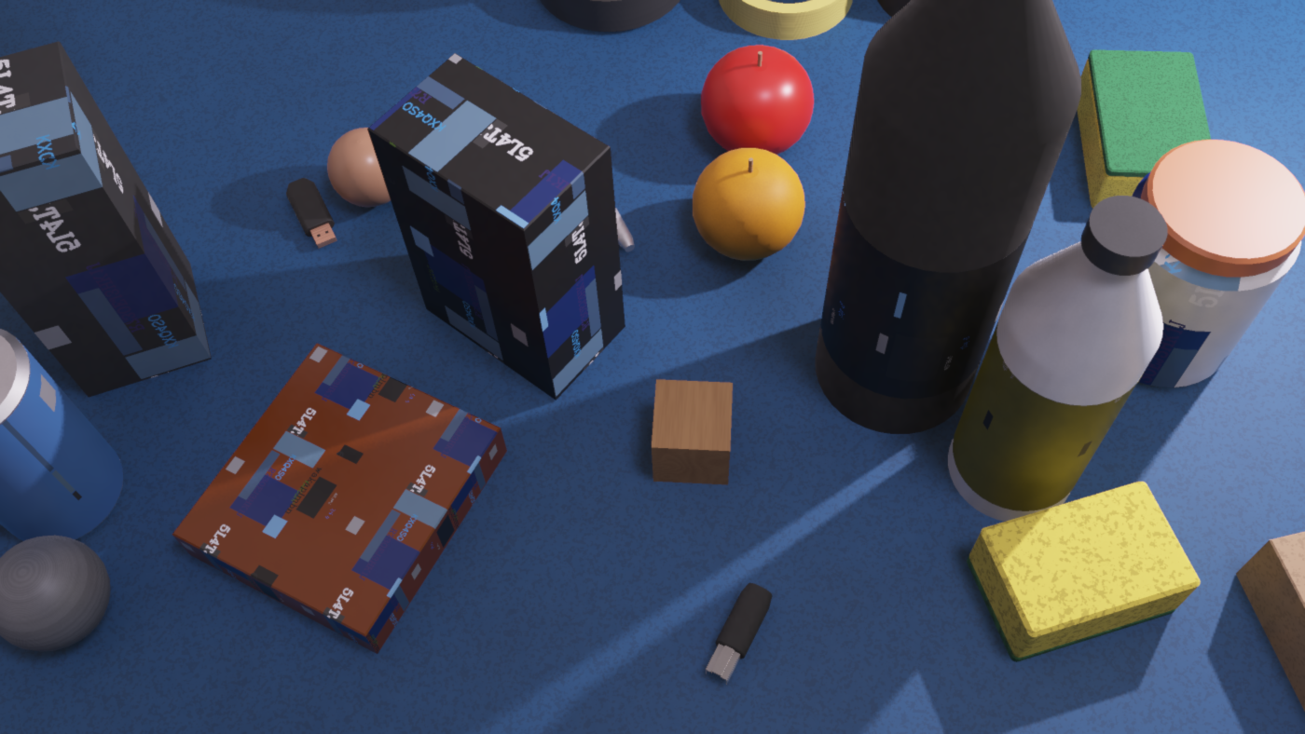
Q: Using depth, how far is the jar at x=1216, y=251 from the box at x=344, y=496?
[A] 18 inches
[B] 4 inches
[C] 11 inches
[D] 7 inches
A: [A]
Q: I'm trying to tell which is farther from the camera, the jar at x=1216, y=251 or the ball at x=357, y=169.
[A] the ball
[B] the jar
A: [A]
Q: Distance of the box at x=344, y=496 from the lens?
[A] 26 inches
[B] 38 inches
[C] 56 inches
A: [A]
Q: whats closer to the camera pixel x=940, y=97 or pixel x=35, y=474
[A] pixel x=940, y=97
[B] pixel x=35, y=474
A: [A]
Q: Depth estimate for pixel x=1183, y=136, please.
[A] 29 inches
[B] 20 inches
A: [A]
